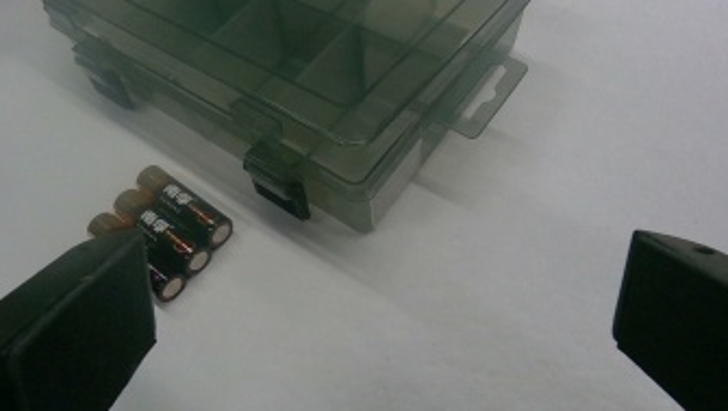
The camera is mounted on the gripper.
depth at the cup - Not visible.
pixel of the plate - No plate in this image.
the surface at (103, 70) distance from lens - 22.1 cm.
pixel of the batteries - (170, 233)
depth reading for the surface at (694, 201) - 19.3 cm.
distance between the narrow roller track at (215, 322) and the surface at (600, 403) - Not in frame.
